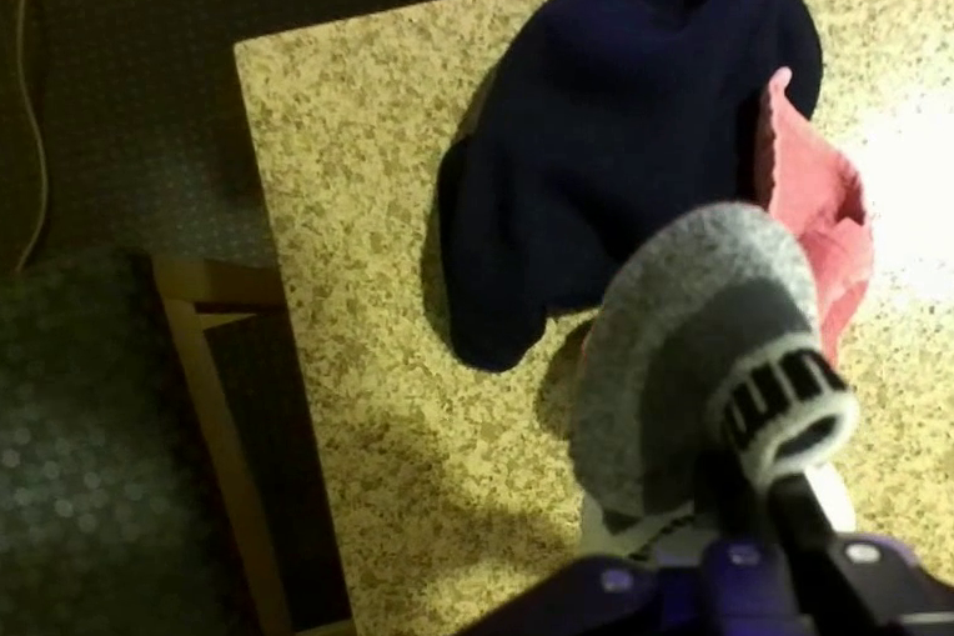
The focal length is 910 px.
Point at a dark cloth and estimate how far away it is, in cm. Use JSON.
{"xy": [609, 144], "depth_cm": 39.6}
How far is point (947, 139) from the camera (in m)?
0.47
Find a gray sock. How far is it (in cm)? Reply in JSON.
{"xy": [709, 375], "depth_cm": 15.7}
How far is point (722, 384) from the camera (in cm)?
15.6
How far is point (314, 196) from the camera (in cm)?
48.6
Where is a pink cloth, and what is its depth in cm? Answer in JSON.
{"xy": [809, 181], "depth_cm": 44.3}
